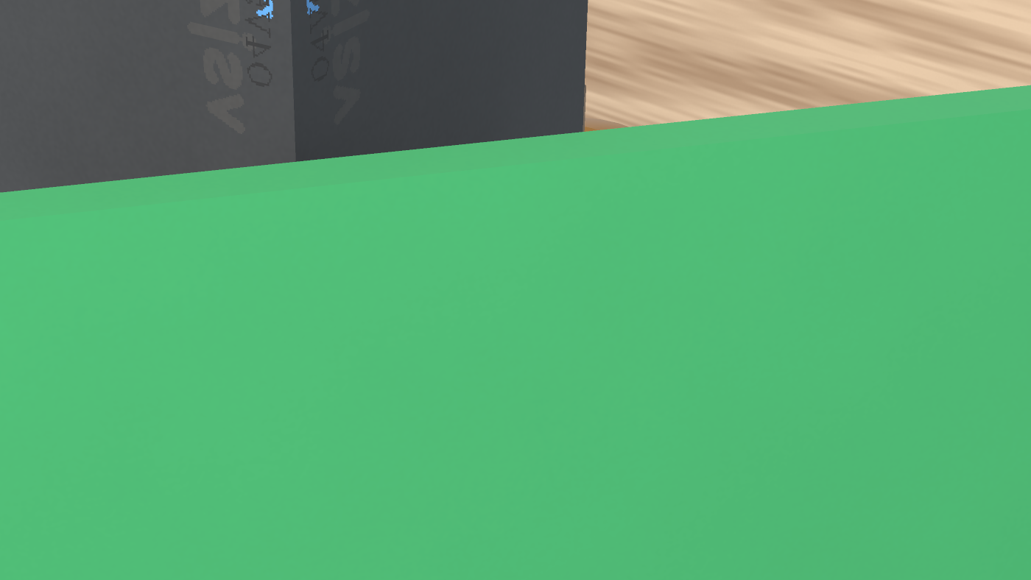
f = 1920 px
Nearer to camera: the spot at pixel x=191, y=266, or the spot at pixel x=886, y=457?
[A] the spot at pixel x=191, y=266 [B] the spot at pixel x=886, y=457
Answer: A
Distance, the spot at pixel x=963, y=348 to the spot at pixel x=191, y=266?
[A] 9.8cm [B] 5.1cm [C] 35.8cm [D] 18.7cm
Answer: A
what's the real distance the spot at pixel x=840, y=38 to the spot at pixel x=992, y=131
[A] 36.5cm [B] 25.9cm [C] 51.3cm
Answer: C
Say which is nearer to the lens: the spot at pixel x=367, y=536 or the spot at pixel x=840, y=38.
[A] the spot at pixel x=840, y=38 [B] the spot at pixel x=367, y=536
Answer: B
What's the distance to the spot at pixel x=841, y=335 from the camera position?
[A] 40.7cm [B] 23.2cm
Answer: B
